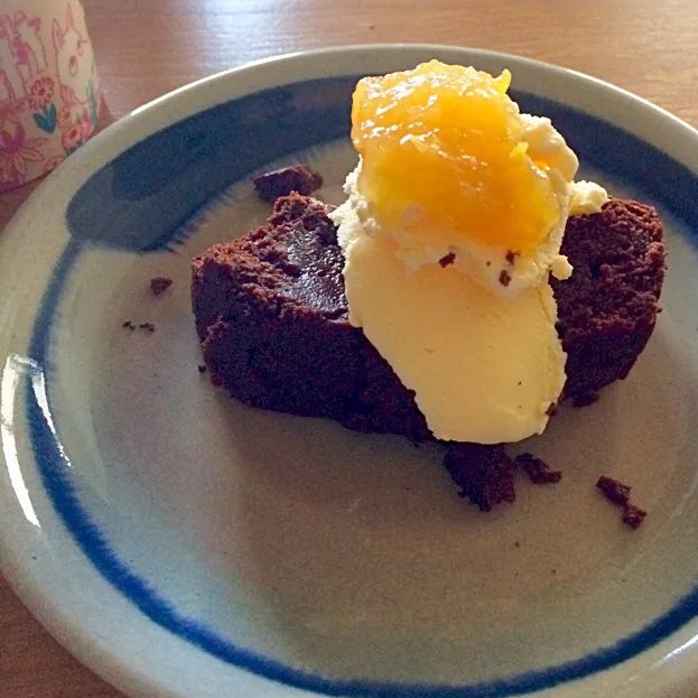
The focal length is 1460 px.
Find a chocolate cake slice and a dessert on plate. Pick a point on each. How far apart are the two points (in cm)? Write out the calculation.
Chocolate cake slice: at (336, 362), depth ≈ 29.9 cm
Dessert on plate: at (437, 277), depth ≈ 28.8 cm
Offset across the image ≈ 2.7 cm
Depth offset = 29.9 - 28.8 = 1.1 cm
Distance = √(offset across the image² + depth offset²) = √(2.7² + 1.1²) = 2.9 cm
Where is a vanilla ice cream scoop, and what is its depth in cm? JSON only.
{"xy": [459, 247], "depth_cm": 28.1}
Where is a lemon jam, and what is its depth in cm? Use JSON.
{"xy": [457, 157], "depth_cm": 27.5}
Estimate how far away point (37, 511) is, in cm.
26.6
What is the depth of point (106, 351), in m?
0.31
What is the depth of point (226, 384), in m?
0.31
